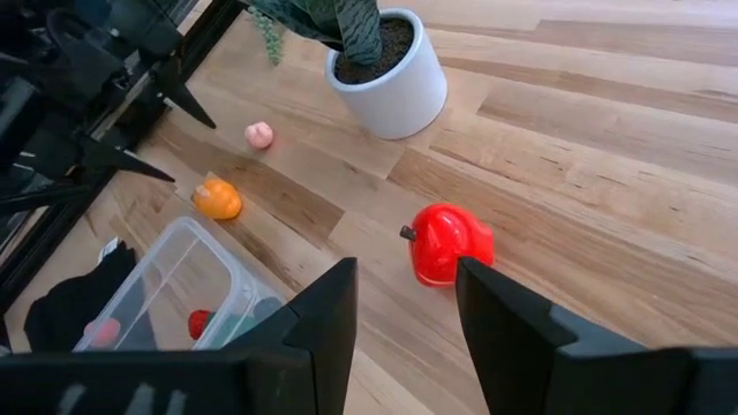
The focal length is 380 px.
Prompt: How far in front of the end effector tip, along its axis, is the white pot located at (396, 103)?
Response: roughly 0.238 m

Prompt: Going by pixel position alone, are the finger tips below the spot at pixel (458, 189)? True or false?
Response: true

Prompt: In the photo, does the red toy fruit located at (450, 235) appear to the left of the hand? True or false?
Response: false

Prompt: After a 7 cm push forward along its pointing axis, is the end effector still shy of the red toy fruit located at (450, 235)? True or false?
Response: true

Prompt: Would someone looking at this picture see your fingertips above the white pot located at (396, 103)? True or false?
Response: false

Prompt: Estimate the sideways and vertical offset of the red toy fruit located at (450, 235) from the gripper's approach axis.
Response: right 0.038 m and down 0.047 m

